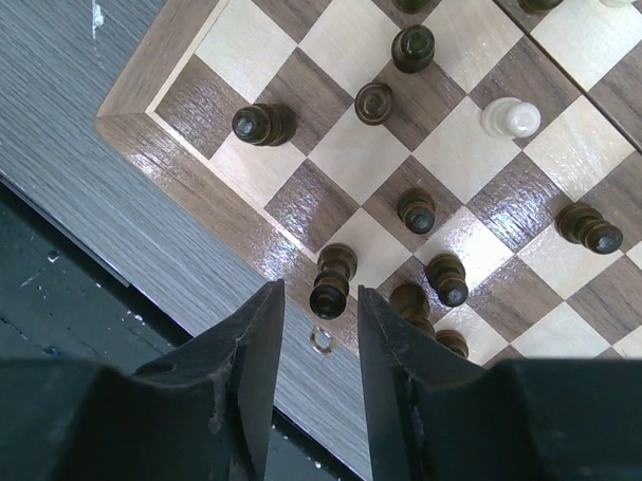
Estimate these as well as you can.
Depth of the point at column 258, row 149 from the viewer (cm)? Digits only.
17.4
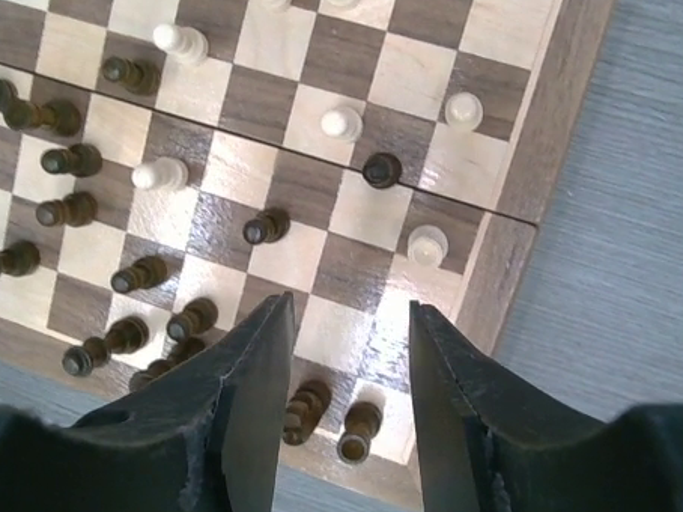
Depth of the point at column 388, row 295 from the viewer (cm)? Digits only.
25.7
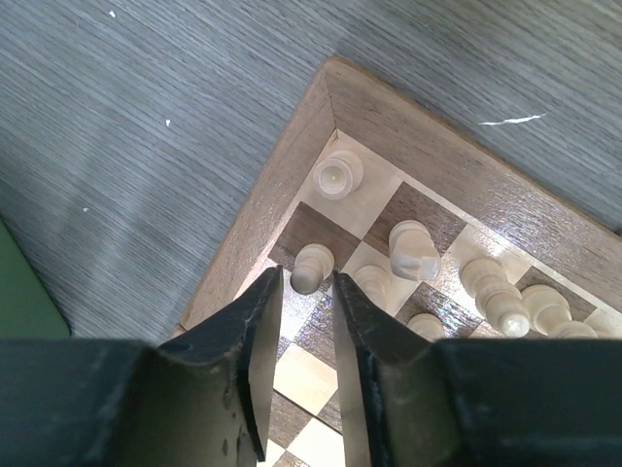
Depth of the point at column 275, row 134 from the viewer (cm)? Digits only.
18.0
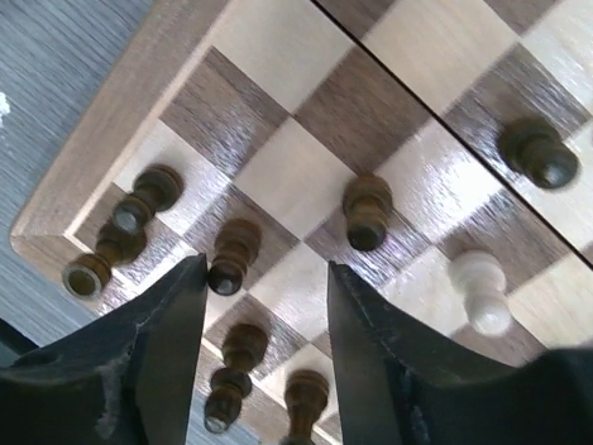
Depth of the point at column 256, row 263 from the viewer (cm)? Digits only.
17.3
